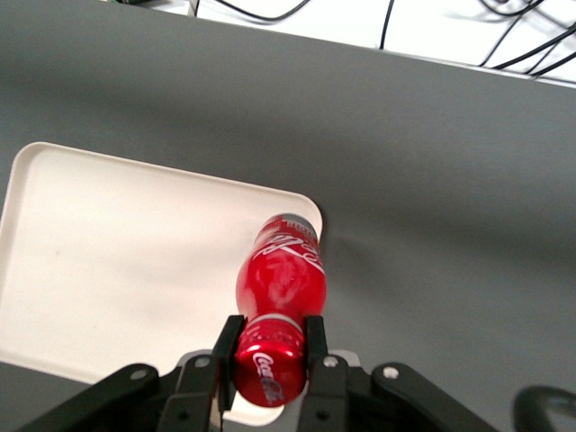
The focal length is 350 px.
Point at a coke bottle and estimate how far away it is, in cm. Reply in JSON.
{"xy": [280, 292], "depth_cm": 14.4}
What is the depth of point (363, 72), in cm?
40.0
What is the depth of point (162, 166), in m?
0.41
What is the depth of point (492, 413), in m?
0.38
